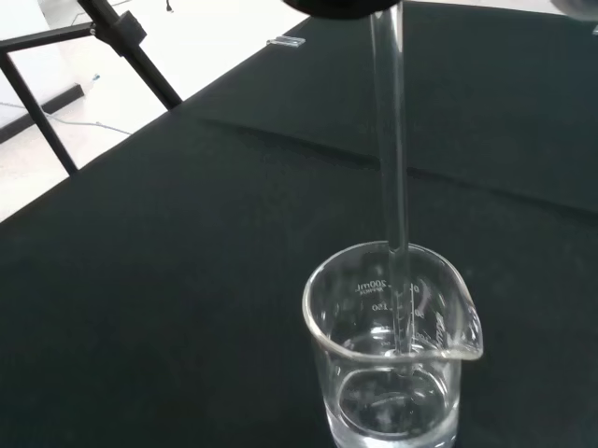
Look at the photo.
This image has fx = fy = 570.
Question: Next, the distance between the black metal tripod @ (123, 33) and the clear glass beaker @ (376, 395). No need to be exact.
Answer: 0.47m

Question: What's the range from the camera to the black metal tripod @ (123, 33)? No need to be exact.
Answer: 0.58m

